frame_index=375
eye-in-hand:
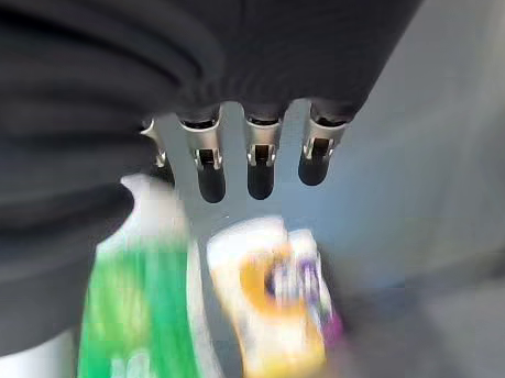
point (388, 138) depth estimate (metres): 0.318
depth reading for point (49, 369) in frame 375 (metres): 0.071
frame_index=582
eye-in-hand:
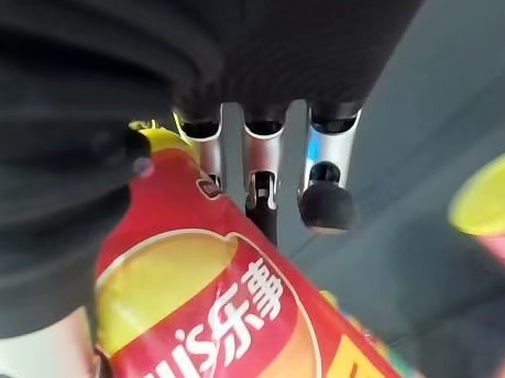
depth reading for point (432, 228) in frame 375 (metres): 0.305
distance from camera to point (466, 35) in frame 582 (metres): 0.338
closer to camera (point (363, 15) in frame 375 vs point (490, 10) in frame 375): point (363, 15) in frame 375
